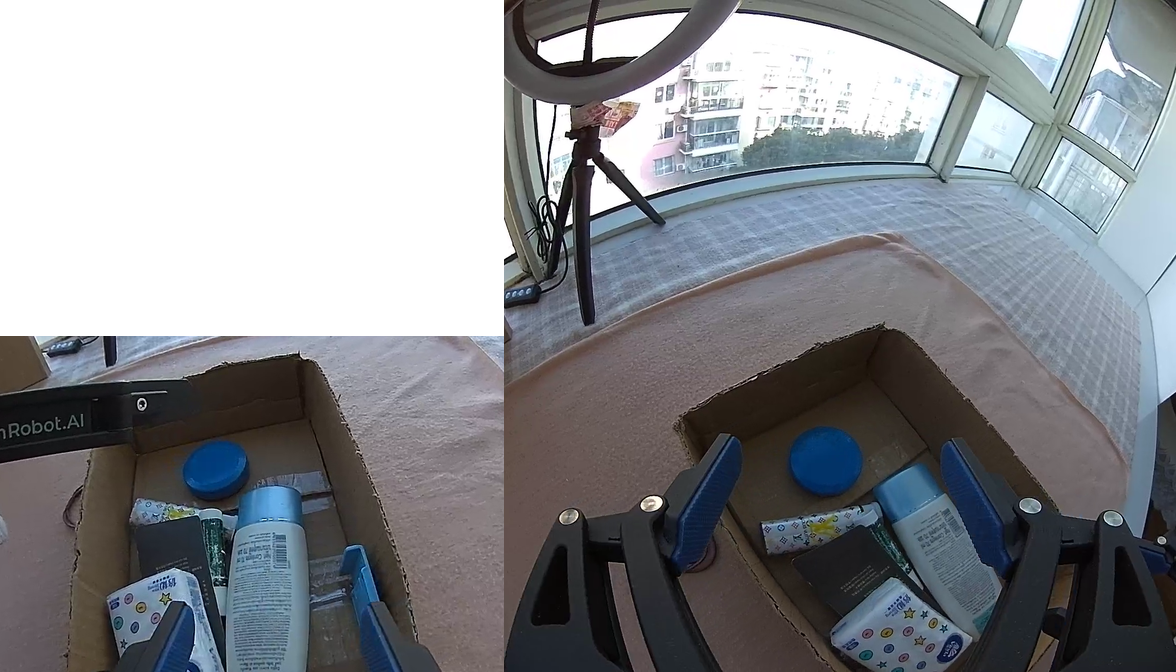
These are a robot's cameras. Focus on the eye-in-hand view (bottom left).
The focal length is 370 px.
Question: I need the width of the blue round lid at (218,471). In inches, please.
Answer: 2 inches

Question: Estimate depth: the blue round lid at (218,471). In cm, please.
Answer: 27 centimeters

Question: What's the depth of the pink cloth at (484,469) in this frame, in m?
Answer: 0.27 meters

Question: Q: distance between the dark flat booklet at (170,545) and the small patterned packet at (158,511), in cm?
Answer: 4 centimeters

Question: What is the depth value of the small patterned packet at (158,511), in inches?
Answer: 10 inches

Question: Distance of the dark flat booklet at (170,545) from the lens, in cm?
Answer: 23 centimeters

